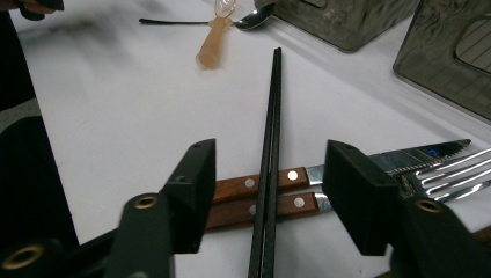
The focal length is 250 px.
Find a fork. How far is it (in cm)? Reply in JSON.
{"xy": [454, 178], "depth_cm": 14.8}
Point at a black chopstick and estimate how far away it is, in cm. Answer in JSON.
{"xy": [261, 262], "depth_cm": 11.4}
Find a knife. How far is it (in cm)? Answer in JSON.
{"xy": [400, 161], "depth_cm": 15.8}
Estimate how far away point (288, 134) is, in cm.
18.7
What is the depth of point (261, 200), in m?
0.147
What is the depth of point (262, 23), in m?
0.288
